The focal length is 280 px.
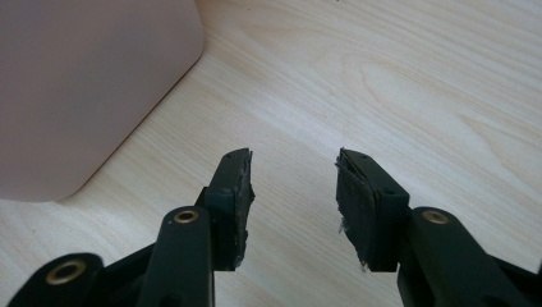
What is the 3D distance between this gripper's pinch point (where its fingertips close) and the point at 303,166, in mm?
54

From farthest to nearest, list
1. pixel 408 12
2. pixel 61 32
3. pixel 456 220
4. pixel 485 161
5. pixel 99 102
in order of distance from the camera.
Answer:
pixel 408 12 → pixel 485 161 → pixel 99 102 → pixel 61 32 → pixel 456 220

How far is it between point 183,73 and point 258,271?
0.13 meters

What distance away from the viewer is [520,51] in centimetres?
18.5

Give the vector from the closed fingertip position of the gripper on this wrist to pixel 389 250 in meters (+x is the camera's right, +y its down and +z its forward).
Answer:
(0.024, 0.018, -0.036)

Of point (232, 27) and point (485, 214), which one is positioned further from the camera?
point (232, 27)

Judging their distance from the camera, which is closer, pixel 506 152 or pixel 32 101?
pixel 32 101

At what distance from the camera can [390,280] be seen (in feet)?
0.48

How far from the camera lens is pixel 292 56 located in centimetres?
18.9

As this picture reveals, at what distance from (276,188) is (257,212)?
1.8cm

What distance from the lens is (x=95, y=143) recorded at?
151 mm

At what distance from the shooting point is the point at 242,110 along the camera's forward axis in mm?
178

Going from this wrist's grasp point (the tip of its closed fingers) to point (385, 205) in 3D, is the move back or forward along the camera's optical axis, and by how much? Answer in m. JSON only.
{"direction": "back", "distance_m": 0.041}

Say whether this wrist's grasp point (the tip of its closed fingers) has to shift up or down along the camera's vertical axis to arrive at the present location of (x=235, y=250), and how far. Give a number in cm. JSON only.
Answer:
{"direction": "down", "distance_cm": 1.9}

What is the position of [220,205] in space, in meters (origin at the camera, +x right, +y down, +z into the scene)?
(-0.013, 0.014, 0.075)

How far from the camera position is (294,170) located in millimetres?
165

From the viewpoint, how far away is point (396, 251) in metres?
0.08

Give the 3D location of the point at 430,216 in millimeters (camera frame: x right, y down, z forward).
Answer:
(40, 16, 69)

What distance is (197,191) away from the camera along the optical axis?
0.16 m

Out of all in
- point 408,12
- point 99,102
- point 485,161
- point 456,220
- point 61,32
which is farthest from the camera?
point 408,12

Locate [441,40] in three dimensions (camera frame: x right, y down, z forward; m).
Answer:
(0.118, -0.078, 0.189)

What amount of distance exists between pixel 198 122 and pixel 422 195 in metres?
0.14

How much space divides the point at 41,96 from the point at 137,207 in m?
0.08

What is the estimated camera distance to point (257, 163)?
167 mm

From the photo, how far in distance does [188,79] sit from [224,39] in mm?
40

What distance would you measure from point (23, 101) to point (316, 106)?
0.470 ft

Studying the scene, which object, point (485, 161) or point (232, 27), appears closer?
point (485, 161)
